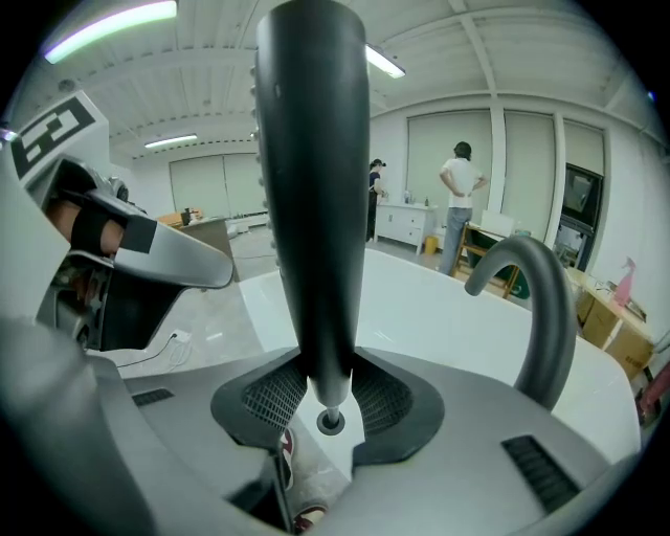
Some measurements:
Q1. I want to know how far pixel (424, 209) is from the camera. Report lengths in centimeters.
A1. 212.4

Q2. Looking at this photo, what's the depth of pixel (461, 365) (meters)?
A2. 0.506

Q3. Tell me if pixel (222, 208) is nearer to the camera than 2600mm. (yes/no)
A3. no

